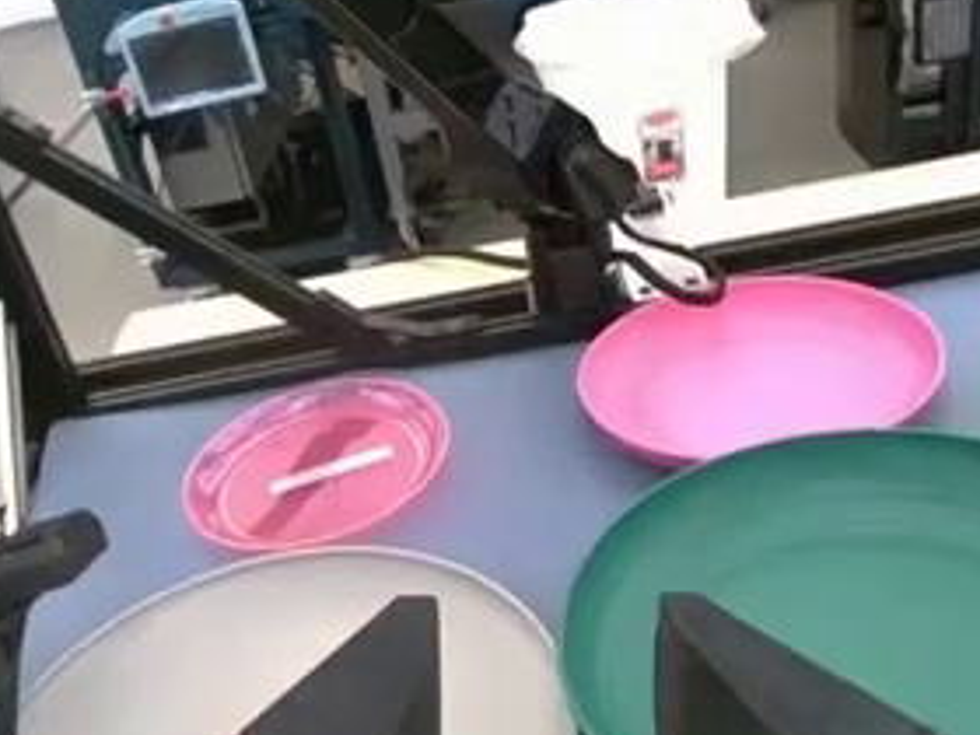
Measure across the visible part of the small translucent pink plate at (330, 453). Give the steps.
True size: about 15.4 cm
Edge pixels: (182, 504), (448, 428)
Size in the image = sqrt((448 - 182)^2 + (504 - 428)^2) = 277 px
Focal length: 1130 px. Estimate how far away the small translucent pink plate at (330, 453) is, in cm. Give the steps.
Distance from the camera = focal length * true size / size in the image = 1130 * 15.4 / 277 = 62.8 cm
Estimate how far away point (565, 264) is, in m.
0.694
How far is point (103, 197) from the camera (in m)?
0.672
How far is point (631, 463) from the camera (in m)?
0.588
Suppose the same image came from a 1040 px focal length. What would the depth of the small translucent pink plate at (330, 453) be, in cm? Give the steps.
Distance from the camera = focal length * true size / size in the image = 1040 * 15.4 / 277 = 57.8 cm
